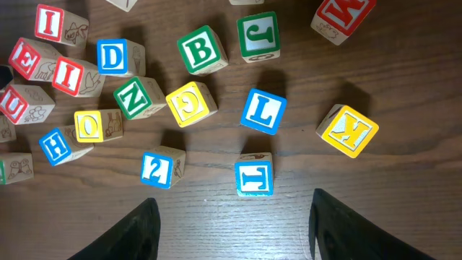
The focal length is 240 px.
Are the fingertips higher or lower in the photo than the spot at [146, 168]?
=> lower
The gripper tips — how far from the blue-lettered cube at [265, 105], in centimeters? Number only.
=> 10.7
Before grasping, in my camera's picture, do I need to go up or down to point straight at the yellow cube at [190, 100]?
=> up
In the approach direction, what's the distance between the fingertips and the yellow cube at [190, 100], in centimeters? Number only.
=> 11.5
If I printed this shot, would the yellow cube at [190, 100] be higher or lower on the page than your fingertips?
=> higher
